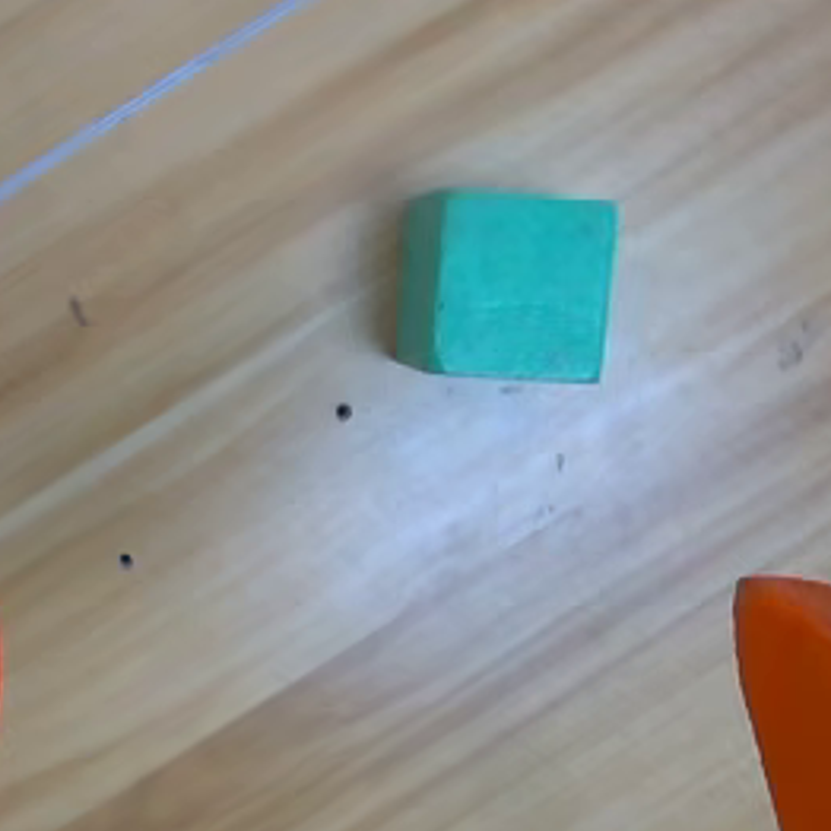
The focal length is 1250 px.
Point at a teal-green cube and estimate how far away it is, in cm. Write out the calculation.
Pixel: (509, 283)
Edge pixels: (493, 380), (511, 190)
Size in the image = sqrt((511 - 493)^2 + (380 - 190)^2) = 191 px
Actual size: about 4.1 cm
Depth = focal length * actual size / size in the image = 1250 * 4.1 / 191 = 26.8 cm
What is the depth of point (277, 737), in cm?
33.6
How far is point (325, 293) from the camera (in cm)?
31.1
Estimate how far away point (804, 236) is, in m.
0.32
